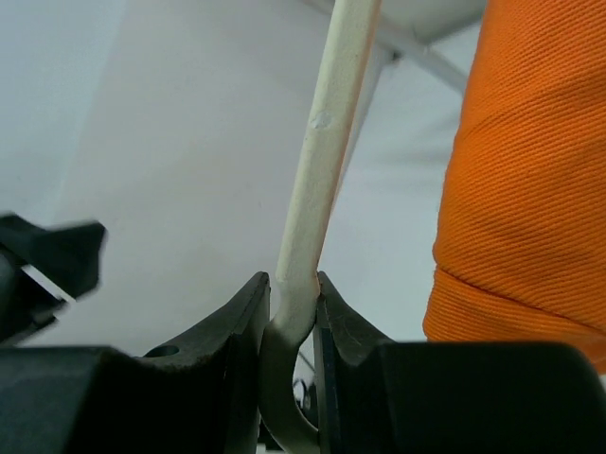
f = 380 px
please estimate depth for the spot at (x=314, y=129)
Roughly 4.1 inches
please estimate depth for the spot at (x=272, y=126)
Roughly 32.8 inches
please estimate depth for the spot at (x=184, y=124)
Roughly 30.2 inches
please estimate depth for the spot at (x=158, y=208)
Roughly 30.5 inches
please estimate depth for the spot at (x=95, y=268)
Roughly 11.0 inches
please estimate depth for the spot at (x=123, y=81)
Roughly 28.2 inches
